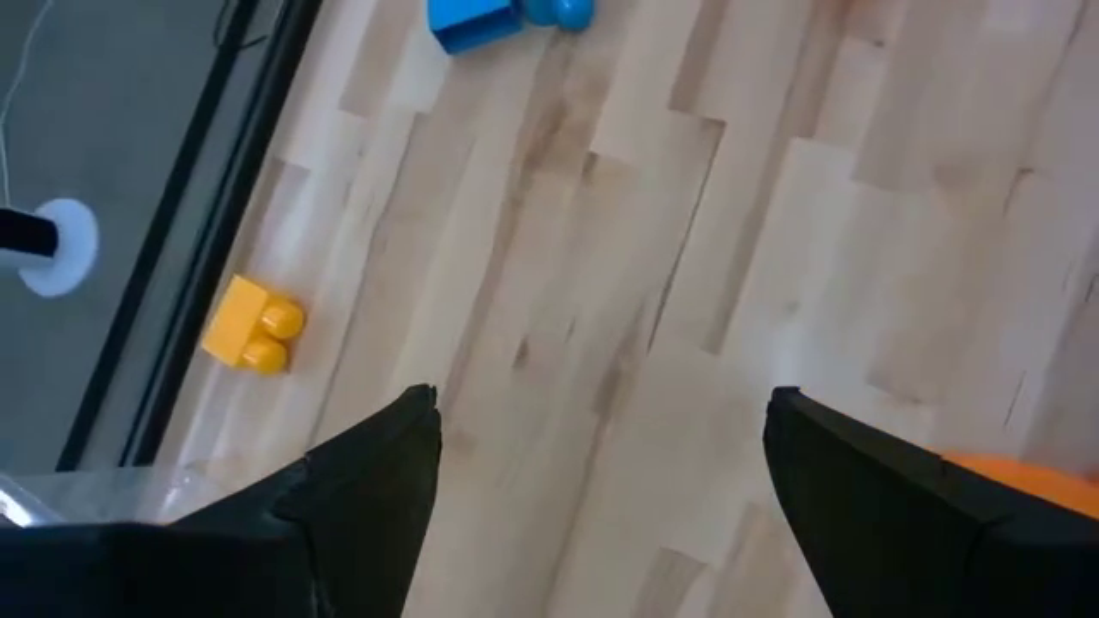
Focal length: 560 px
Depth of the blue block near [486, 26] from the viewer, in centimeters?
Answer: The camera is 41.5 centimeters from the blue block near [486, 26].
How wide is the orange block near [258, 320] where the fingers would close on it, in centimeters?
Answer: I'd say 5.2 centimeters.
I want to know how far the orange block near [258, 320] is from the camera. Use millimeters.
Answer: Looks like 419 millimeters.
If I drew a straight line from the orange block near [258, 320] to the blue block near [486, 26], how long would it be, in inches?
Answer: Estimated: 11.0 inches.
